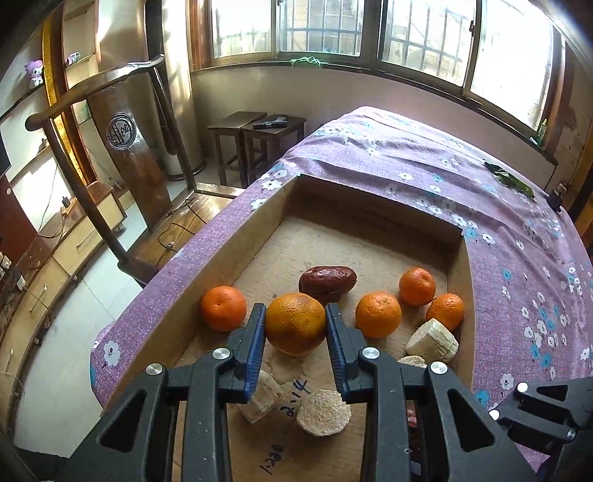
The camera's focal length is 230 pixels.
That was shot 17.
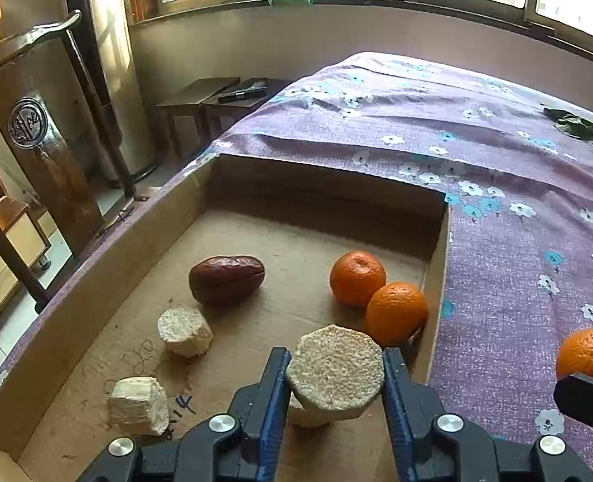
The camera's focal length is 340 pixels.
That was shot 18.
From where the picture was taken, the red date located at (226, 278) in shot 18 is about 8 in away.
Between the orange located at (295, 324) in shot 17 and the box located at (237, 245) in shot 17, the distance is 4 in.
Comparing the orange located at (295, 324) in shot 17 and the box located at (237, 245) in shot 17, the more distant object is the box.
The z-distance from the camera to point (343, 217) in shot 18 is 11 in.
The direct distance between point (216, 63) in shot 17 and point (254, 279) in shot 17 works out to 79 in.
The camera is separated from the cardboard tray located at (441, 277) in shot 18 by 7 in.
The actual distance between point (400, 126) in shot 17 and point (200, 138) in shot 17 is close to 70 in.
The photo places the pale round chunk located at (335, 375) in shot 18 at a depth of 4 in.
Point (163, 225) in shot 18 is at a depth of 10 in.
